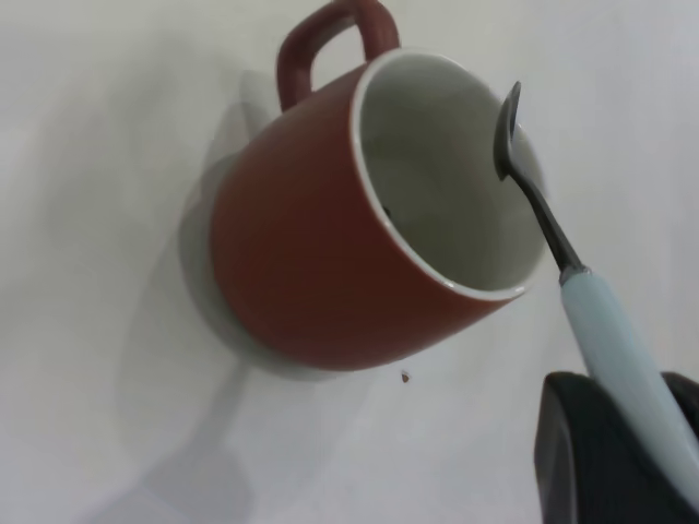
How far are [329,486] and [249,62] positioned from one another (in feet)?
0.573

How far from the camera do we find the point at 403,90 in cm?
22.4

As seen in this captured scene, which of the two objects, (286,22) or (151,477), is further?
(286,22)

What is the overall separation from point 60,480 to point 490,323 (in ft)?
0.667

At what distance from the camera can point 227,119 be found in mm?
267

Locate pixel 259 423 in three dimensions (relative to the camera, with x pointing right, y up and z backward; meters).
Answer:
(-0.034, -0.054, -0.234)

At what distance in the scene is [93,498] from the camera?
196mm

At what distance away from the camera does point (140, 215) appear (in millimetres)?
231

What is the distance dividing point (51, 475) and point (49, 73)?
0.430ft

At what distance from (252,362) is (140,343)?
41 mm

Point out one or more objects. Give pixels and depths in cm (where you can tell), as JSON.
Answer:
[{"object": "red cup", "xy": [329, 251], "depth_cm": 19.2}, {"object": "spoon", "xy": [568, 251]}]

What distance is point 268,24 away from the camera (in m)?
0.297

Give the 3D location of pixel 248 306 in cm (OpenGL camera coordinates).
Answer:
(-3.6, -1.2, -22.4)

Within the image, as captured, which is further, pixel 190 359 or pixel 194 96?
pixel 194 96

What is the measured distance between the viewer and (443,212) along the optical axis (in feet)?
0.844

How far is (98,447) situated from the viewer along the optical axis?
0.201m

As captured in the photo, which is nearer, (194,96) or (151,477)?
(151,477)

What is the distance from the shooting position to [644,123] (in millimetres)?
503
